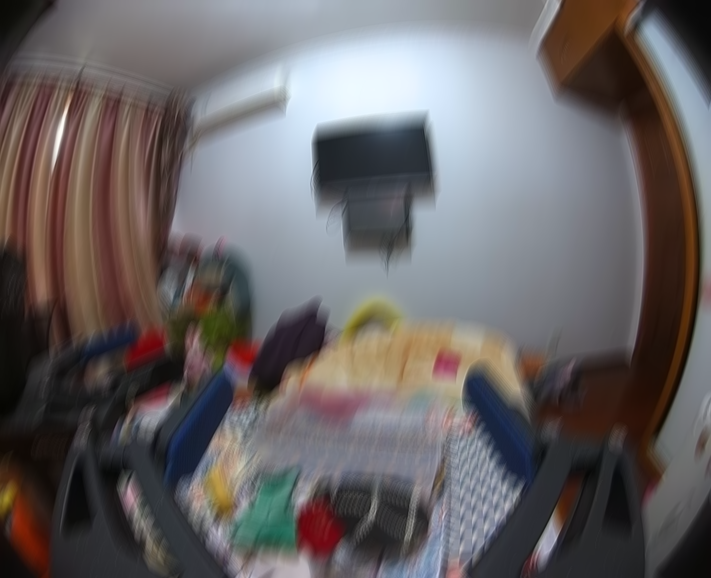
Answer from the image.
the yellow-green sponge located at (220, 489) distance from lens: 0.3 meters
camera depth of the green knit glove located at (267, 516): 0.2 meters
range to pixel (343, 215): 1.7 meters
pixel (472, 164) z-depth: 1.4 meters
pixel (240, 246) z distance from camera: 1.9 meters
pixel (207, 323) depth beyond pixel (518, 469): 1.5 meters
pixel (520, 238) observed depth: 1.5 meters
